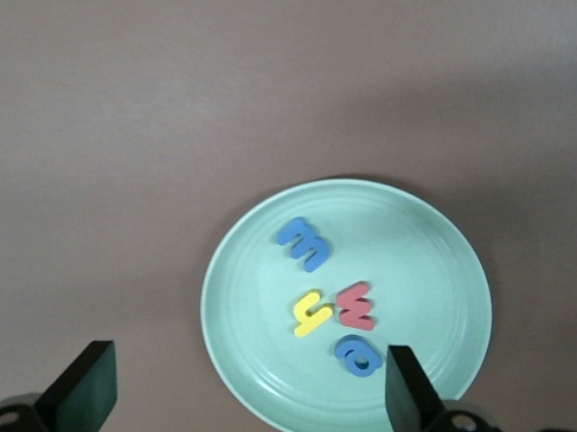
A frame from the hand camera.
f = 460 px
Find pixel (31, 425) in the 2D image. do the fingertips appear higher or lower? In the 2D image, the fingertips appear higher than pixel (31, 425).
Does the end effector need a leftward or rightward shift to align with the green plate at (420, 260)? Right, that's it.
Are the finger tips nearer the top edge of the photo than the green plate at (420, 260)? No.
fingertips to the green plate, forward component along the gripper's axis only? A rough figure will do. It's 0.16 m.
